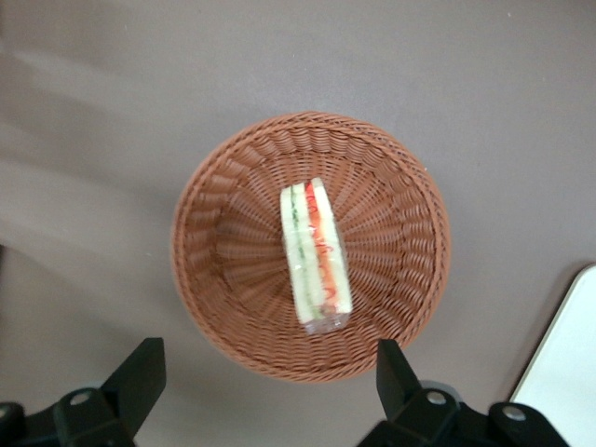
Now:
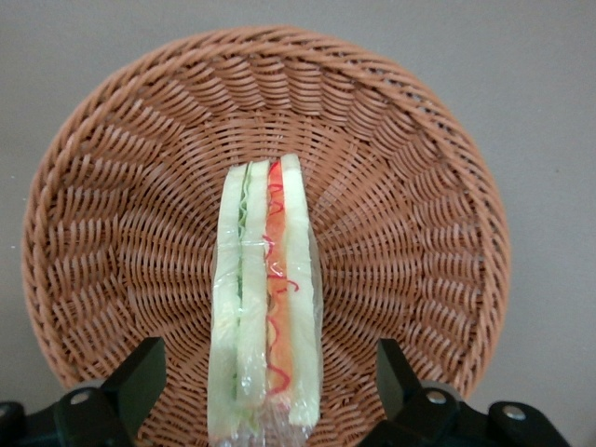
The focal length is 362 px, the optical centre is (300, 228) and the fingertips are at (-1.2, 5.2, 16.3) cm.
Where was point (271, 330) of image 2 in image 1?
[322, 271]
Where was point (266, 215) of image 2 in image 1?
[308, 214]
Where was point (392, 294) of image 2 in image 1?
[386, 253]
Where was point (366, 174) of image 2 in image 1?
[361, 182]
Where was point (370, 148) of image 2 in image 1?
[361, 167]
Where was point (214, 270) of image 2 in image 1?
[285, 247]
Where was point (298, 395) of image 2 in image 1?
[340, 298]
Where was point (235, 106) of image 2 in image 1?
[279, 153]
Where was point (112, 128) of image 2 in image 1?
[214, 176]
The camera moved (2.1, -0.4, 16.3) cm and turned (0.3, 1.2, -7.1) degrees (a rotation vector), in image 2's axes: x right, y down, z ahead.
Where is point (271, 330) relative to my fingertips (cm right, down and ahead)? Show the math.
In image 1: (322, 271)
Lens distortion: small
With the camera's turn undone = (322, 271) rotated by (-0.3, -1.2, 7.1) degrees = (309, 275)
Shift in y = 275 - 330 = -55 px
Pixels from centre = 275 - 228 = 47 px
Depth = (focal length * move down - pixels from centre * move ahead) / shift = (362 * (-0.4) - 47 * 16.3) / (-55) = (-144.8 - 766.1) / (-55) = -910.9 / (-55) = 16.6 cm
Right of the camera = (x - centre x) * depth / focal length = (271 - 300) * 16.6 / 362 = -1.3 cm
Down from the camera = (y - centre y) * depth / focal length = (330 - 228) * 16.6 / 362 = 4.7 cm
Offset = (right, down, depth) - fingertips = (-1.3, 4.7, 16.6) - (-1.2, 5.2, 16.3) = (-0.1, -0.5, 0.3) cm
Between the fingers? yes
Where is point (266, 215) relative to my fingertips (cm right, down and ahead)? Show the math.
In image 1: (308, 214)
Lens distortion: small
With the camera's turn undone = (308, 214) rotated by (-0.3, -1.2, 7.1) degrees = (302, 217)
Shift in x = 302 - 266 = 36 px
Pixels from centre = 302 - 300 = 2 px
Depth = (focal length * move right - pixels from centre * move ahead) / shift = (362 * 2.1 - 2 * 16.3) / 36 = (760.2 - 32.6) / 36 = 727.6 / 36 = 20.2 cm
Right of the camera = (x - centre x) * depth / focal length = (266 - 300) * 20.2 / 362 = -1.9 cm
Down from the camera = (y - centre y) * depth / focal length = (215 - 228) * 20.2 / 362 = -0.7 cm
Offset = (right, down, depth) - fingertips = (-1.9, -0.7, 20.2) - (-1.2, 5.2, 16.3) = (-0.7, -5.9, 3.9) cm
Between the fingers? no
